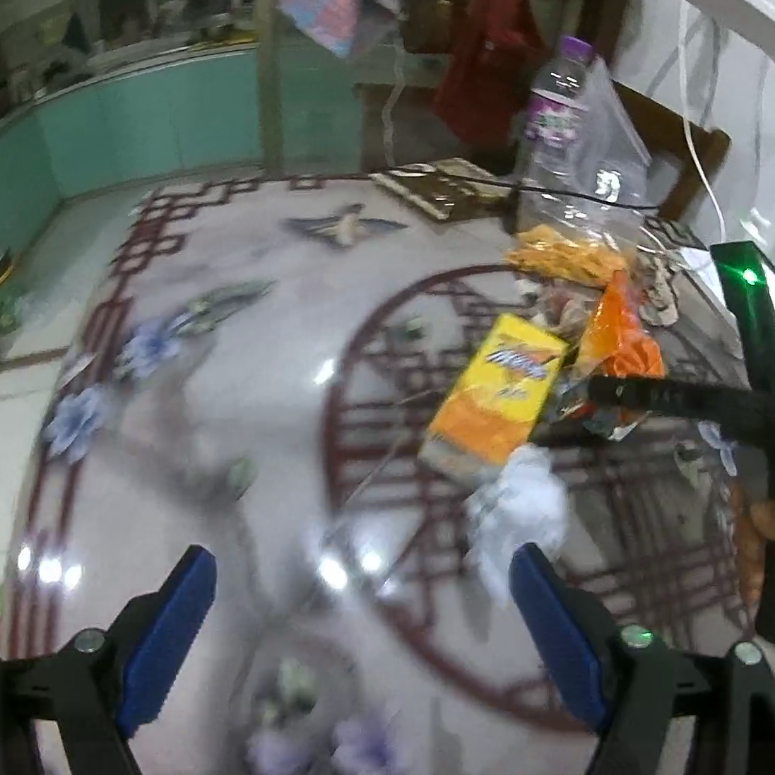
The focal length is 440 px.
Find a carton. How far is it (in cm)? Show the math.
Location: (499, 393)
Edge pixels: (457, 378), (534, 426)
Apparent size = sqrt((534 - 457)^2 + (426 - 378)^2) = 91 px
Real size ≈ 5.9 cm
Distance = focal length * real size / apparent size = 440 * 5.9 / 91 = 28.5 cm
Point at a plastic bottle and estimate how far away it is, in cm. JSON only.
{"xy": [559, 111], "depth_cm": 30.9}
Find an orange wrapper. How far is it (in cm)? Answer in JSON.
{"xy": [623, 330], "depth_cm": 27.8}
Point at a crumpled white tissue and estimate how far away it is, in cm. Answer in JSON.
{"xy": [517, 513], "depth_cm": 21.9}
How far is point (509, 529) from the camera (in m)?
0.22
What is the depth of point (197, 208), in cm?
45.5
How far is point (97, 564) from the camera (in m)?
0.23
